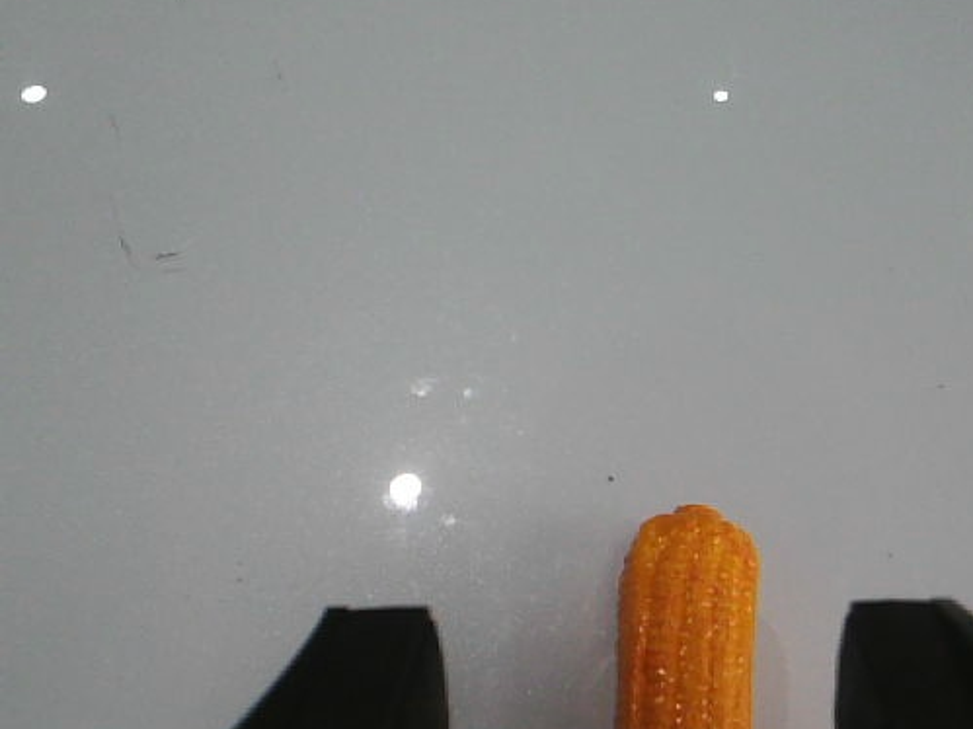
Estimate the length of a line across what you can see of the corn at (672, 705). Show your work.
Actual span: about 4.1 cm
Opposite edges: (617, 704), (753, 708)
Apparent span = sqrt((753 - 617)^2 + (708 - 704)^2) = 136 px
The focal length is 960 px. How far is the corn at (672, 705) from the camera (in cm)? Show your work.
Distance = focal length * actual span / apparent span = 960 * 4.1 / 136 = 28.9 cm
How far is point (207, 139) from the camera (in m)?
0.488
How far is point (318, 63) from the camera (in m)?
0.523
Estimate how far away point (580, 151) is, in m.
0.483
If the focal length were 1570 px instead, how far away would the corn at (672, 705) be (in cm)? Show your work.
Distance = focal length * actual span / apparent span = 1570 * 4.1 / 136 = 47.3 cm
